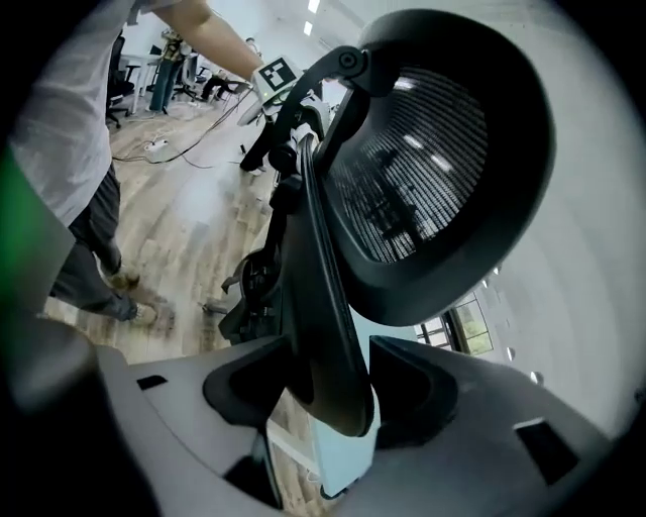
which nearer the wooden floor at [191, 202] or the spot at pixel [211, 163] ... the wooden floor at [191, 202]
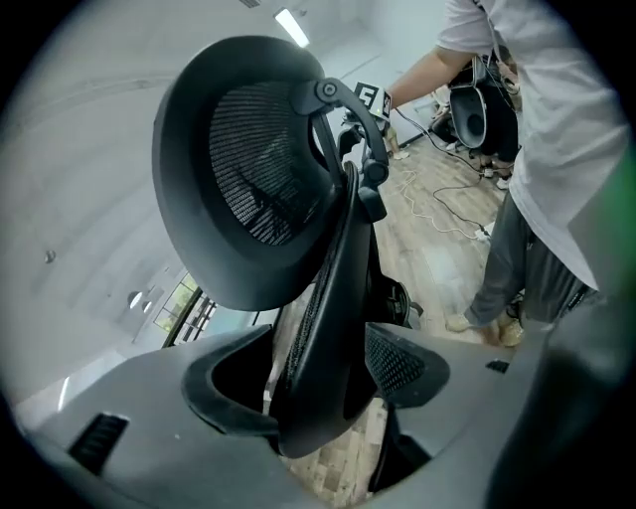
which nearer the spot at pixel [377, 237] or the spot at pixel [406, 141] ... the spot at pixel [377, 237]
